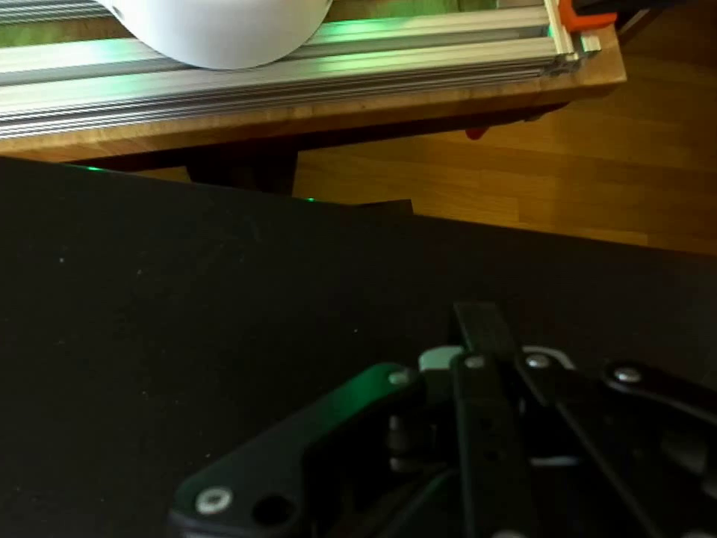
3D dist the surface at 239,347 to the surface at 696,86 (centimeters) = 154.6
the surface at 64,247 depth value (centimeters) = 21.5
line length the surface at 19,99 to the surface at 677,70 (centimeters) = 149.7
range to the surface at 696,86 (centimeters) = 136.9
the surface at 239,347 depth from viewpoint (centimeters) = 22.0
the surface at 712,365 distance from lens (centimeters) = 25.2
